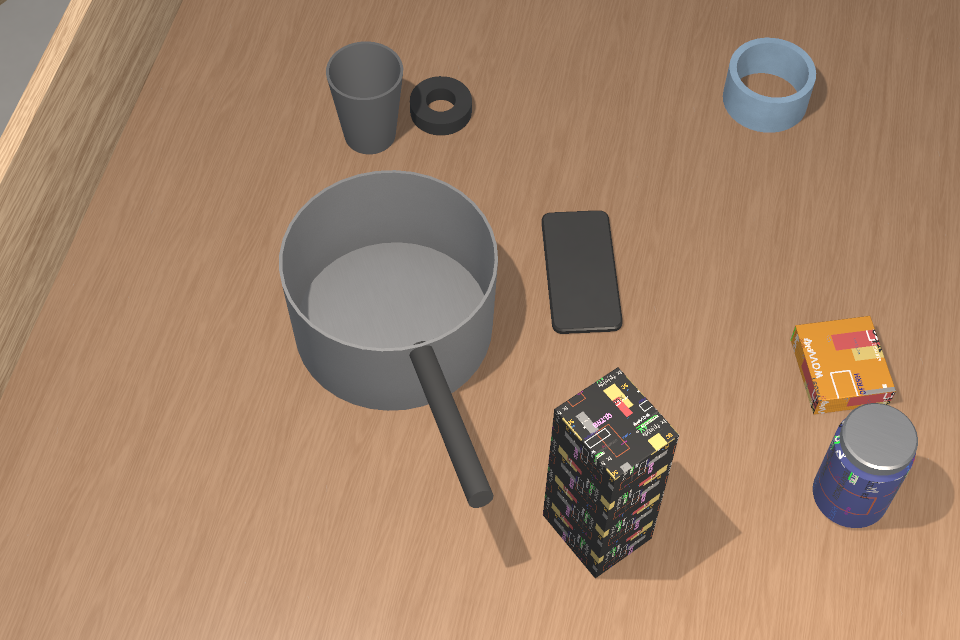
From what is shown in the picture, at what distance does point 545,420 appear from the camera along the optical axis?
54.99 inches

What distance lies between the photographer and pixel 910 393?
141.6 centimetres

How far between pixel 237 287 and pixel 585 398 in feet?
1.47

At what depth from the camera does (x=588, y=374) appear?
142.3cm

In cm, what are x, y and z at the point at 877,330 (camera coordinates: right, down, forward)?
(38.9, 1.0, 145.3)

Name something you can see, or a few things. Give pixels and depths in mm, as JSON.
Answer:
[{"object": "phone", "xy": [581, 272], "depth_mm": 1476}, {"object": "jar", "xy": [865, 465], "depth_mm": 1243}]

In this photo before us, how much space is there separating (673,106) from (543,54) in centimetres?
15.7

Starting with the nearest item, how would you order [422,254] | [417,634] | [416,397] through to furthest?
[417,634], [416,397], [422,254]

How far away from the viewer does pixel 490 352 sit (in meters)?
1.44

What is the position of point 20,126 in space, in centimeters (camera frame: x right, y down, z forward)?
(-41.8, -17.6, 134.8)

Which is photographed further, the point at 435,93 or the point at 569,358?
the point at 435,93

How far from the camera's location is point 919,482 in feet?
4.48

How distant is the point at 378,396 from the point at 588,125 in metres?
0.41

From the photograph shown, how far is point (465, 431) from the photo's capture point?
124.4cm

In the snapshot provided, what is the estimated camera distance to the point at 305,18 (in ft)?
5.46

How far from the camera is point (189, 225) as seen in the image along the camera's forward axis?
1.51m

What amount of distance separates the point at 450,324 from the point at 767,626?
41.4cm

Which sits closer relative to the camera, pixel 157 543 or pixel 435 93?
pixel 157 543
